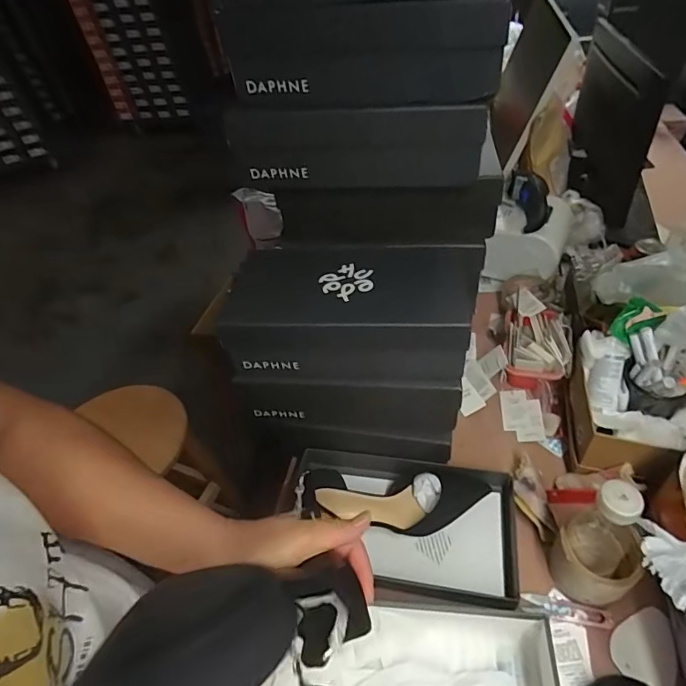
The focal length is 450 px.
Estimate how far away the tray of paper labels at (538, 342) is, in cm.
80.7
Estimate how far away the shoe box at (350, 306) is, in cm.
61.7
